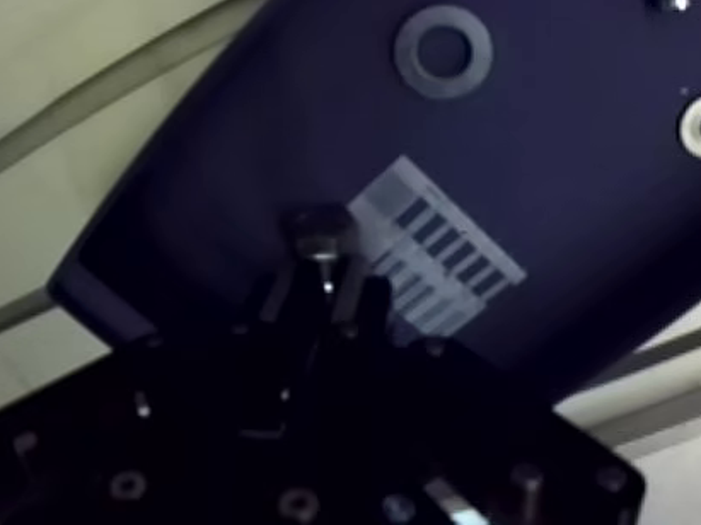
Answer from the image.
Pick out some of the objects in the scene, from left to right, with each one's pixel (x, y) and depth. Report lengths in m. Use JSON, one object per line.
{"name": "metal bolt", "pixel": [26, 442], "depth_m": 0.096}
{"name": "metal bolt", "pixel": [127, 484], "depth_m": 0.081}
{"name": "silver metal washer", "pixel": [406, 45], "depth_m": 0.152}
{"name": "metal bolt", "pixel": [526, 478], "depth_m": 0.095}
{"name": "metal bolt", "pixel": [613, 479], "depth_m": 0.094}

